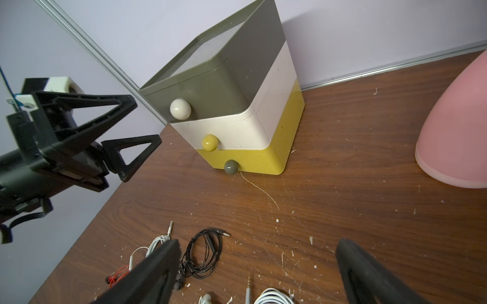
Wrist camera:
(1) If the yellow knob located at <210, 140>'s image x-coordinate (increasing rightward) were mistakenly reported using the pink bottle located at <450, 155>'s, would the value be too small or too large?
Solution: too large
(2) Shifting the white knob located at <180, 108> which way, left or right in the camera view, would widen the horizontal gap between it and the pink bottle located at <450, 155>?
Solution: left
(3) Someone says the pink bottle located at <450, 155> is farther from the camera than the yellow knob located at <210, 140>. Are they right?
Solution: no
